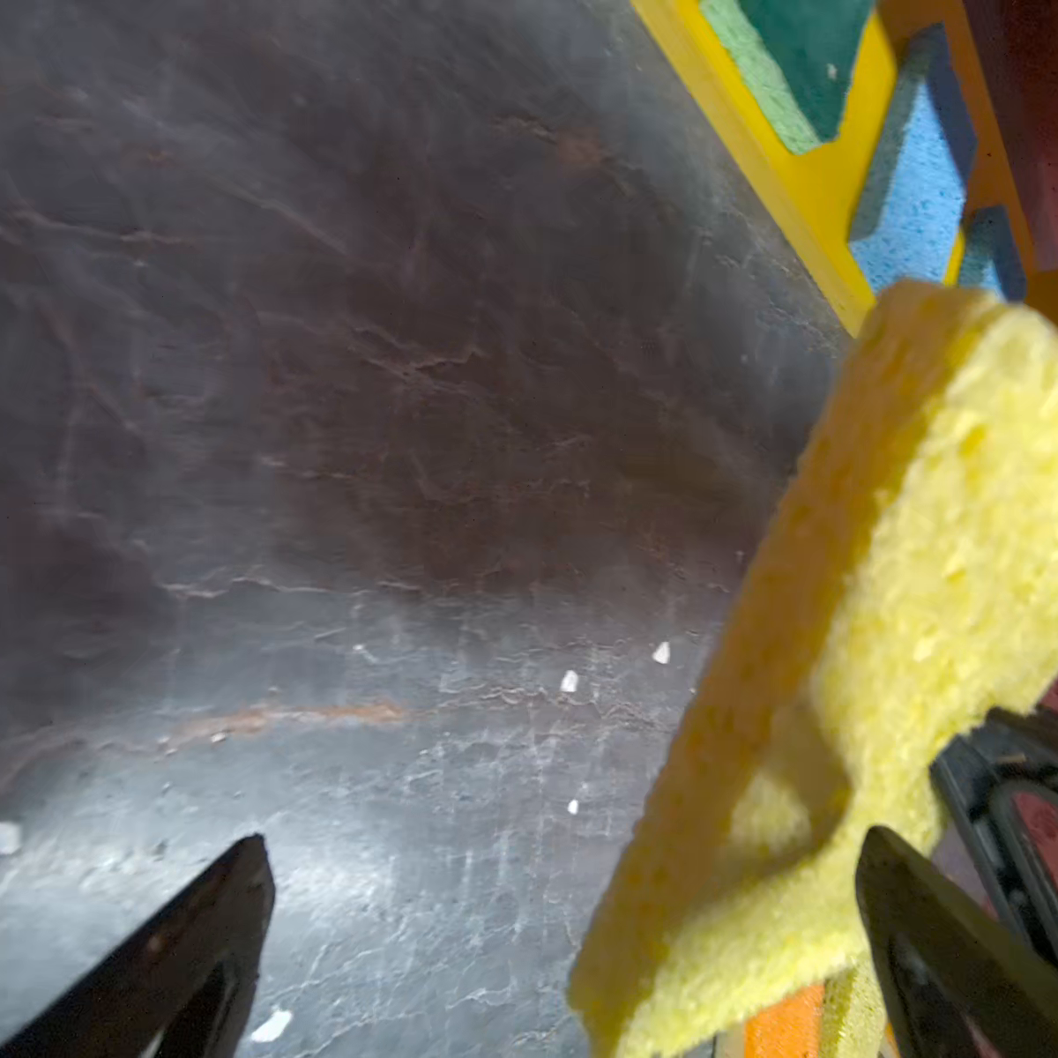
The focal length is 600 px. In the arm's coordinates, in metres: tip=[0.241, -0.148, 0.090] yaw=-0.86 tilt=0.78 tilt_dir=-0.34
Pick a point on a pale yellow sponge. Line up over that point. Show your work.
Pale yellow sponge: at (991, 482)
Going straight down, the gripper lands at: (353, 704)
Error right in the picture ≈ 0.034 m
Error up in the picture ≈ 0.058 m
Picture right, in the arm's axes = (cos(yaw), sin(yaw)) = (cos(-0.86), sin(-0.86)) = (0.652, -0.758)
Picture up, in the arm's axes = (-sin(yaw), cos(yaw)) = (0.758, 0.652)
Move = error right * picture right + error up * picture up = 0.034 * (0.652, -0.758) + 0.058 * (0.758, 0.652) = (0.066, 0.012) m
Target = tip + move = (0.241, -0.148) + (0.066, 0.012) = (0.307, -0.136) m
Length of the move = sqrt(0.066^2 + 0.012^2) = 0.067 m
Lined up to begin with (within 0.02 m)? 0.067 >= 0.02, so no
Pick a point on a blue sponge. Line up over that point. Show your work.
Blue sponge: at (909, 211)
Going straight down, the gripper lands at: (353, 704)
Error right in the picture ≈ 0.265 m
Error up in the picture ≈ 0.169 m
Picture right, in the arm's axes = (cos(yaw), sin(yaw)) = (cos(-0.86), sin(-0.86)) = (0.652, -0.758)
Picture up, in the arm's axes = (-sin(yaw), cos(yaw)) = (0.758, 0.652)
Move = error right * picture right + error up * picture up = 0.265 * (0.652, -0.758) + 0.169 * (0.758, 0.652) = (0.301, -0.091) m
Target = tip + move = (0.241, -0.148) + (0.301, -0.091) = (0.542, -0.239) m
Length of the move = sqrt(0.301^2 + (-0.091)^2) = 0.314 m
Lined up to begin with (within 0.02 m)? 0.314 >= 0.02, so no
